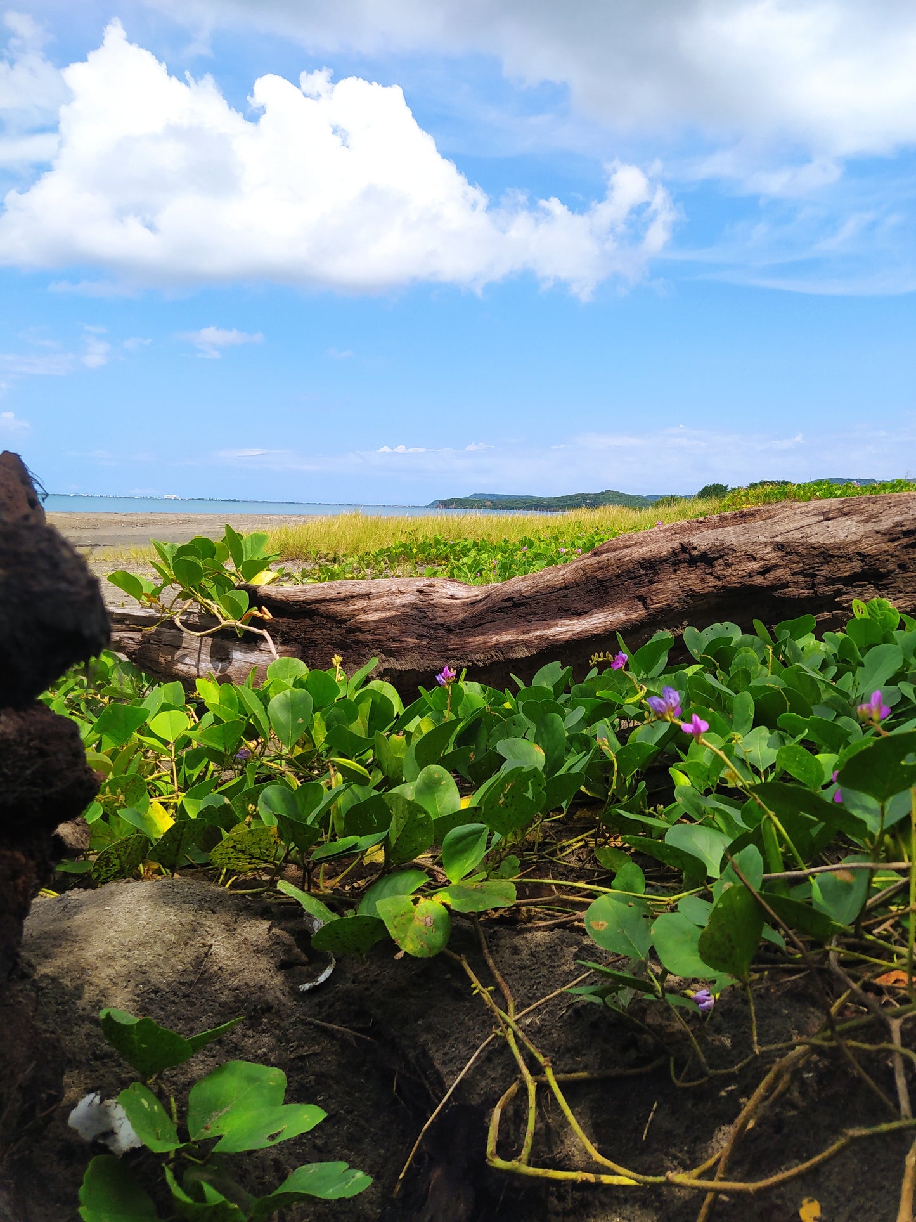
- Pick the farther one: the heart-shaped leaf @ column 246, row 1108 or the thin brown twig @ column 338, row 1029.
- It would be the thin brown twig.
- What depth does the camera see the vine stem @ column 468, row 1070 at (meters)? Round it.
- 0.56 meters.
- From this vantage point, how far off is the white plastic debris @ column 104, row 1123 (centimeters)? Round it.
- I'd estimate 53 centimeters.
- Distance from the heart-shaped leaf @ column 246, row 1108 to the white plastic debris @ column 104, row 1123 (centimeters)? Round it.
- Best guess: 9 centimeters.
